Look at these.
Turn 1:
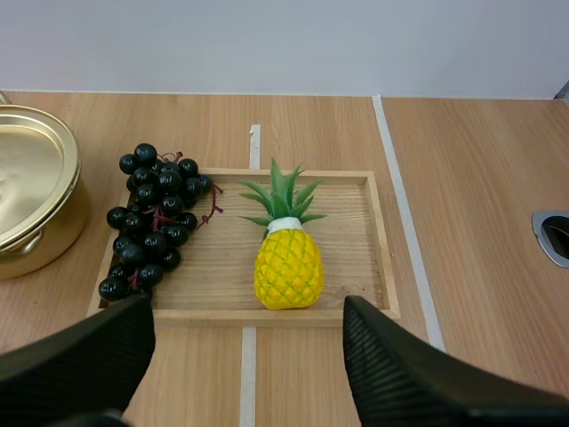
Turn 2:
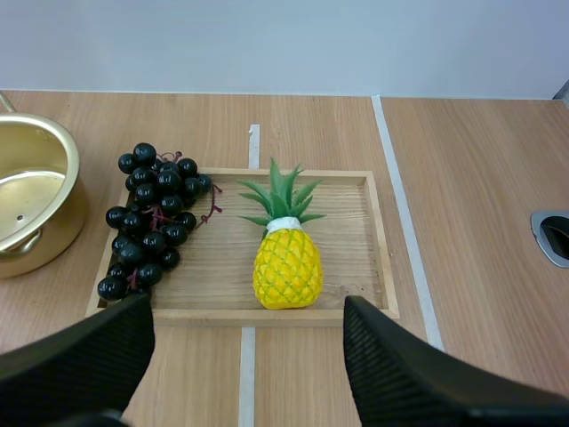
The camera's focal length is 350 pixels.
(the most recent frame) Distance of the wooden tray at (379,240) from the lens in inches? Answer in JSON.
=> {"result_in": 13.0}
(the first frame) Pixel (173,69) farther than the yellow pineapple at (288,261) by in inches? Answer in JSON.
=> {"result_in": 6.6}
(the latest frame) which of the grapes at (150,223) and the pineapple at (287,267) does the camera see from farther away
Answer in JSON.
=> {"result": "grapes"}
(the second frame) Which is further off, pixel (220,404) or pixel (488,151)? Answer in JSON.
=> {"result": "pixel (488,151)"}
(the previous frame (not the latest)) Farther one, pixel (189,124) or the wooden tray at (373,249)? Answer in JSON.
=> {"result": "pixel (189,124)"}
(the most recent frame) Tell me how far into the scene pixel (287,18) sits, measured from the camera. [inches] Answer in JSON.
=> {"result_in": 15.1}
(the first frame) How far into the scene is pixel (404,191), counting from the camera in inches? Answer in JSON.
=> {"result_in": 15.4}
